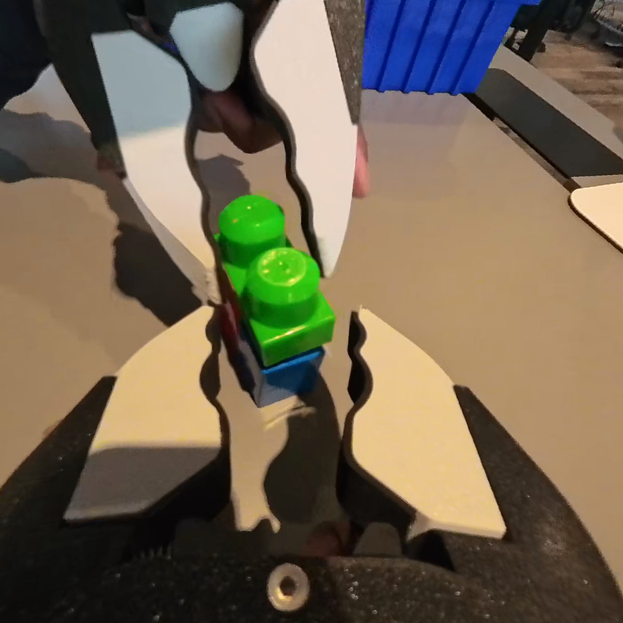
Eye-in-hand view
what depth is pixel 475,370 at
The depth is 21.9 cm.

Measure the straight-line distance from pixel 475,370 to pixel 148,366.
About 19.0 cm apart.

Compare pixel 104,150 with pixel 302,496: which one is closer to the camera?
Pixel 104,150, I think.

